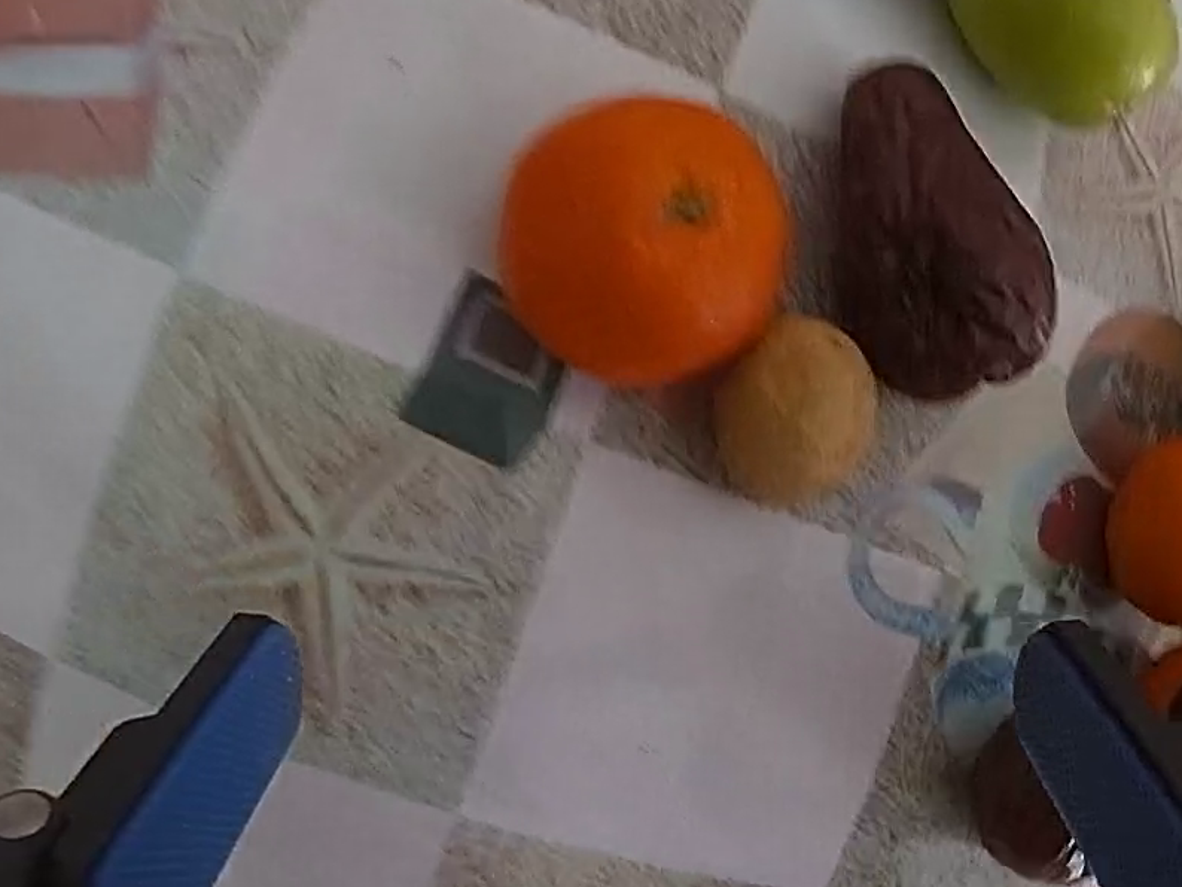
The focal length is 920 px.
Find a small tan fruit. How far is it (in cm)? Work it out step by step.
Pixel: (798, 404)
Opposite edges: (735, 485), (856, 348)
Span in pixels = √((856 − 735)² + (485 − 348)²) = 183 px
Physical span ≈ 2.6 cm
Distance from the camera = focal length × physical span ÷ span in pixels = 920 × 2.6 ÷ 183 = 13.1 cm
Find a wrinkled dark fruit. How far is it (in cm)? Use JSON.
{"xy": [947, 289], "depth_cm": 12.6}
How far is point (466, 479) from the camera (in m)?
0.131
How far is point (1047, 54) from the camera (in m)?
0.143
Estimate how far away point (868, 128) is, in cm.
13.9
